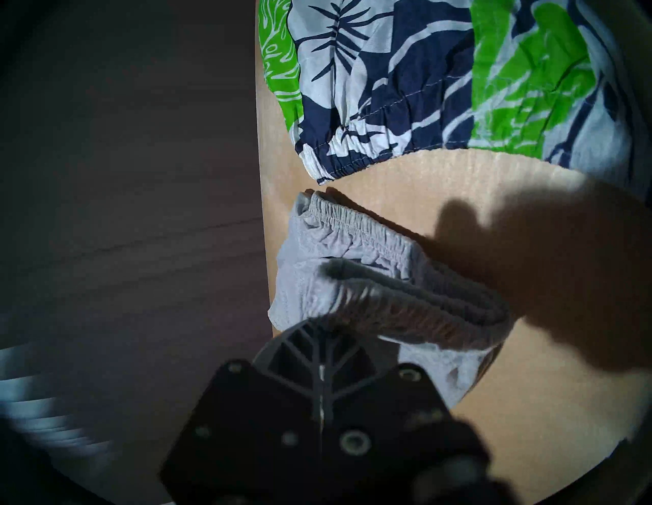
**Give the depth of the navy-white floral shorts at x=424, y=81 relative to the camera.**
Around 98 mm.

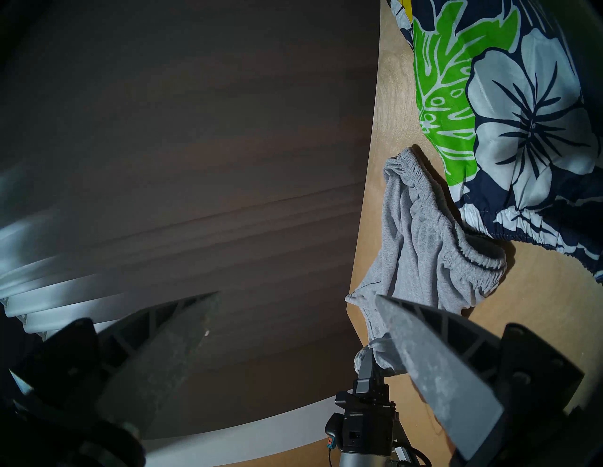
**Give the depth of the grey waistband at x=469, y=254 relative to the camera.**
Around 174 mm.

